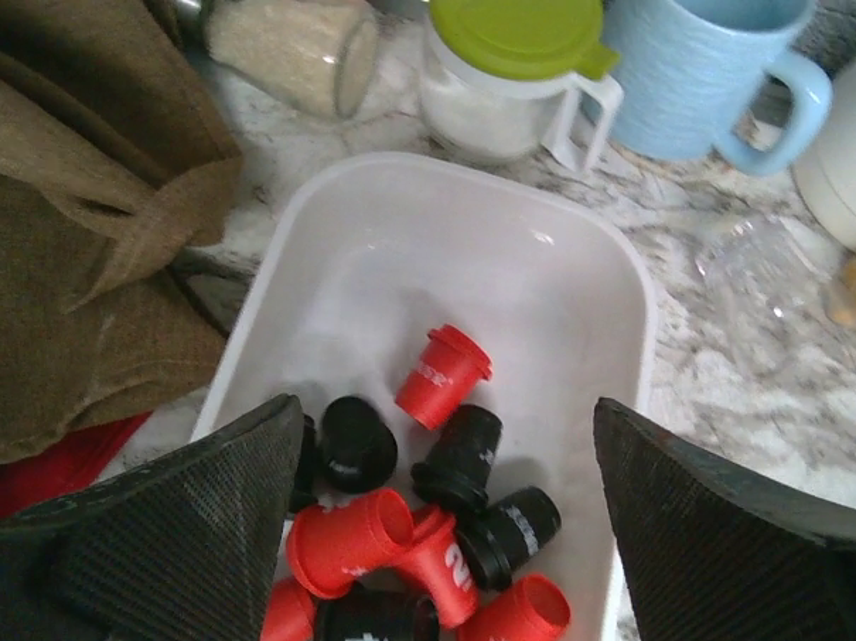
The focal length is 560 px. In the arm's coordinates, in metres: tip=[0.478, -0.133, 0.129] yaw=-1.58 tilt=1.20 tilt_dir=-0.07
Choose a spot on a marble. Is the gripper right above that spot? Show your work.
Marble: at (818, 428)
Where the gripper would land: (401, 457)
Offset right in the image ≈ 0.229 m
Offset up in the image ≈ 0.021 m
Image right, in the arm's axes = (cos(yaw), sin(yaw)) = (cos(-1.58), sin(-1.58)) = (-0.009, -1.000)
Image up, in the arm's axes = (-sin(yaw), cos(yaw)) = (1.000, -0.009)
Move = offset right × image right + offset up × image up = 0.229 × (-0.009, -1.000) + 0.021 × (1.000, -0.009) = (0.019, -0.229) m
Goal = tip + move = (0.478, -0.133) + (0.019, -0.229) = (0.497, -0.362) m
Length of the move = √(0.019² + (-0.229)²) = 0.230 m
Lined up (within 0.02 m)? 0.230 ≥ 0.02, so no
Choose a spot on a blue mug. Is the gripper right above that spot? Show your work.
Blue mug: at (699, 57)
Where the gripper would land: (401, 457)
Offset right in the image ≈ 0.133 m
Offset up in the image ≈ 0.184 m
Image right, in the arm's axes = (cos(yaw), sin(yaw)) = (cos(-1.58), sin(-1.58)) = (-0.009, -1.000)
Image up, in the arm's axes = (-sin(yaw), cos(yaw)) = (1.000, -0.009)
Move = offset right × image right + offset up × image up = 0.133 × (-0.009, -1.000) + 0.184 × (1.000, -0.009) = (0.183, -0.135) m
Goal = tip + move = (0.478, -0.133) + (0.183, -0.135) = (0.661, -0.268) m
Length of the move = √(0.183² + (-0.135)²) = 0.227 m
Lined up (within 0.02 m)? 0.227 ≥ 0.02, so no
